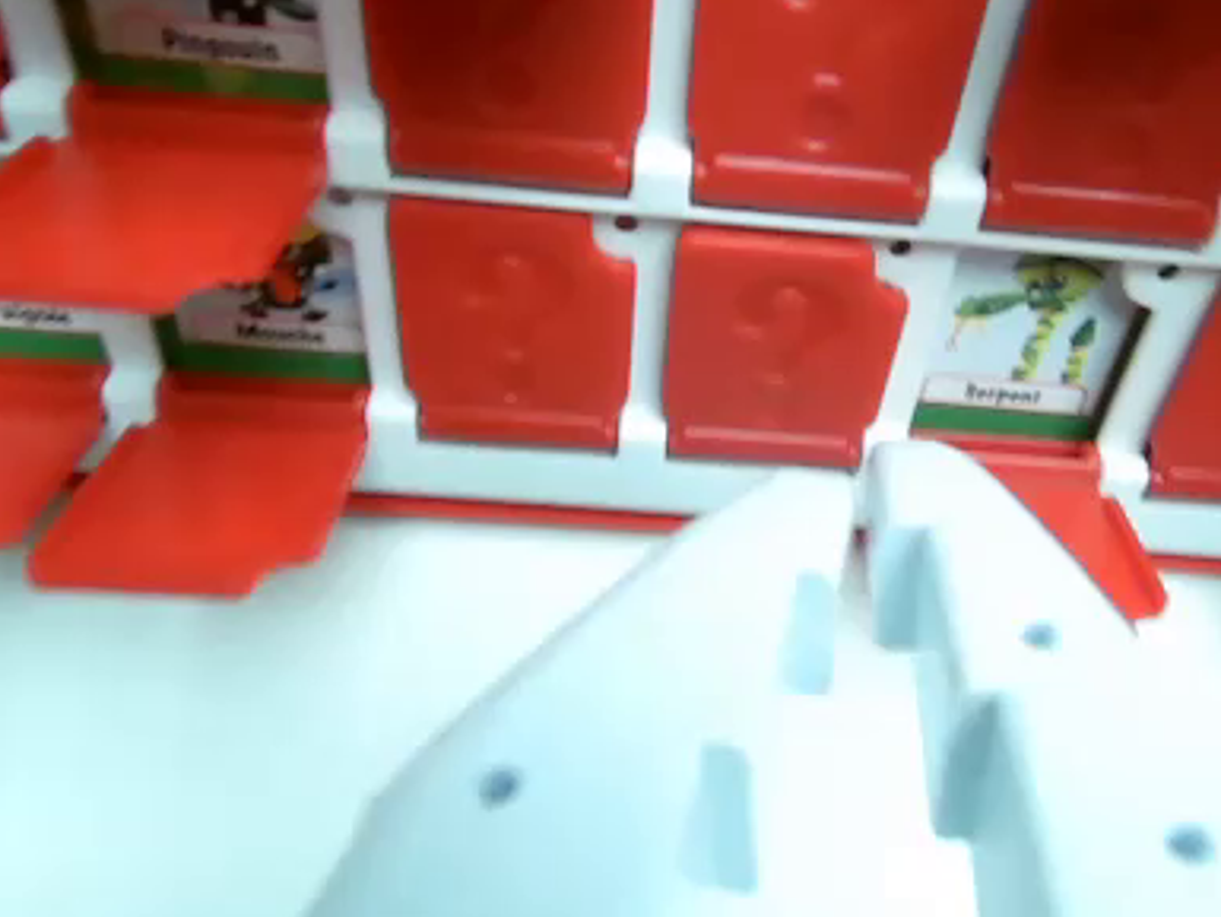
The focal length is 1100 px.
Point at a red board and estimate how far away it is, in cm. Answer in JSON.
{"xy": [842, 1], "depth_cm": 10.3}
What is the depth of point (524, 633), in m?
0.15
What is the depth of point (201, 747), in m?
0.15
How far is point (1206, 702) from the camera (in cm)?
16.1
